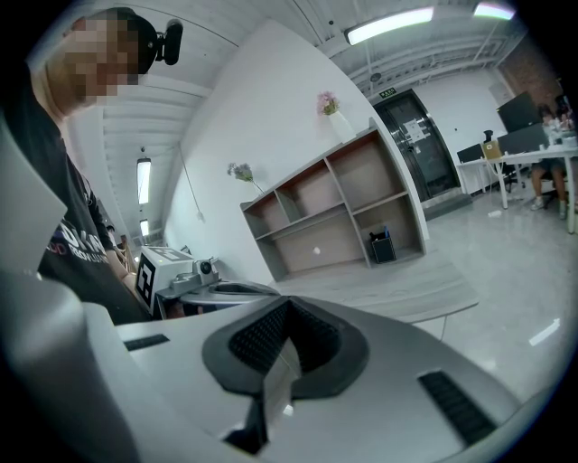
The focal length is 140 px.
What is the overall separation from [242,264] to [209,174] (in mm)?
919

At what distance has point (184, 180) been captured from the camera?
1.481m

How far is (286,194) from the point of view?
2.317 feet

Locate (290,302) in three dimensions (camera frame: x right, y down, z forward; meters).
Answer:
(0.000, 0.056, 0.099)

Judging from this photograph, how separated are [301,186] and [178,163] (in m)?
1.967

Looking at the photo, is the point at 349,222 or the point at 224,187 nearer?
the point at 349,222

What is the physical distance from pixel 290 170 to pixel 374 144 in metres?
0.435

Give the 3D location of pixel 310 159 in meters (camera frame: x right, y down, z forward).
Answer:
(0.103, -0.358, 0.645)

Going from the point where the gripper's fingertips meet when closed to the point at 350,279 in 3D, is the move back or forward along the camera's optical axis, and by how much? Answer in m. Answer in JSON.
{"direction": "forward", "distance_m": 0.405}

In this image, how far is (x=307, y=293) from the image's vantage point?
56.3cm

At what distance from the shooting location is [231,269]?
1.370m

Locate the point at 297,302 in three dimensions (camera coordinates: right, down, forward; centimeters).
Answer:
(0.6, 5.4, 9.5)

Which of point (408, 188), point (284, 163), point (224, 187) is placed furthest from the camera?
point (224, 187)

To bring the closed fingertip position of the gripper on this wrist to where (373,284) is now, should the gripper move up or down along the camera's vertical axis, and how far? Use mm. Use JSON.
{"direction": "down", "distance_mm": 136}

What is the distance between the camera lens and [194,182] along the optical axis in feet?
4.398

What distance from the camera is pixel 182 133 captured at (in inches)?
50.59

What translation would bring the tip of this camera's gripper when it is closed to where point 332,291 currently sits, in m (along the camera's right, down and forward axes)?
(0.175, 0.187, 0.388)

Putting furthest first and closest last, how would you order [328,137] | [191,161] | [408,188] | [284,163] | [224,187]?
1. [191,161]
2. [224,187]
3. [284,163]
4. [328,137]
5. [408,188]

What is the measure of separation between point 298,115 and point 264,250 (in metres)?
0.806

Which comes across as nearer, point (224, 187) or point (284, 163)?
point (284, 163)

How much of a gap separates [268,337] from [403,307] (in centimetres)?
38.4

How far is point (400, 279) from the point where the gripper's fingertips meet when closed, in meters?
0.459

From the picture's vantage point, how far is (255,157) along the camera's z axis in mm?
816

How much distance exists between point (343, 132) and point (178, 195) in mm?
2329

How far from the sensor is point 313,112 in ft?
1.828

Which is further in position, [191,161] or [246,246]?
[191,161]

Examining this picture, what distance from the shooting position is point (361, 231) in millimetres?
583
